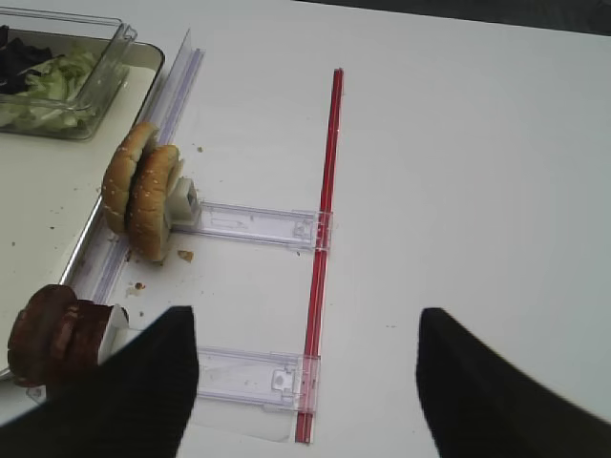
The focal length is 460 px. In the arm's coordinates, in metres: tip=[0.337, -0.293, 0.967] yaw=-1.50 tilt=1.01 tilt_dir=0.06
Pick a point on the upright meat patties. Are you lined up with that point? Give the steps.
Upright meat patties: pixel (53, 335)
Going straight down, the gripper lands: below the image
Gap right in the image ≈ -0.144 m
Gap up in the image ≈ 0.062 m
Image right, in the arm's axes = (cos(yaw), sin(yaw)) = (cos(-1.50), sin(-1.50)) = (0.071, -0.997)
Image up, in the arm's axes = (-sin(yaw), cos(yaw)) = (0.997, 0.071)
Move = gap right × image right + gap up × image up = -0.144 × (0.071, -0.997) + 0.062 × (0.997, 0.071) = (0.052, 0.148) m
Goal = tip + move = (0.337, -0.293) + (0.052, 0.148) = (0.389, -0.145) m
Distance to move = √(0.052² + 0.148²) = 0.157 m
Lined up (within 0.02 m)? 0.157 ≥ 0.02, so no
